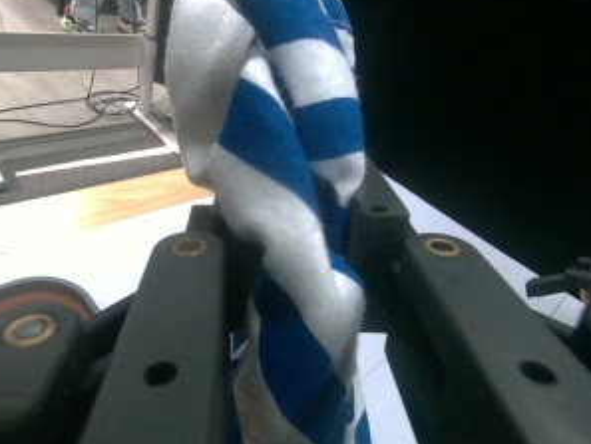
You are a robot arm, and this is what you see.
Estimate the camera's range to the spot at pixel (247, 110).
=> 7.5 cm
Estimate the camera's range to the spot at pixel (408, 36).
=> 96.5 cm
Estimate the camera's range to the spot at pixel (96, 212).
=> 51.2 cm
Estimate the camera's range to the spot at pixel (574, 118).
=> 80.4 cm
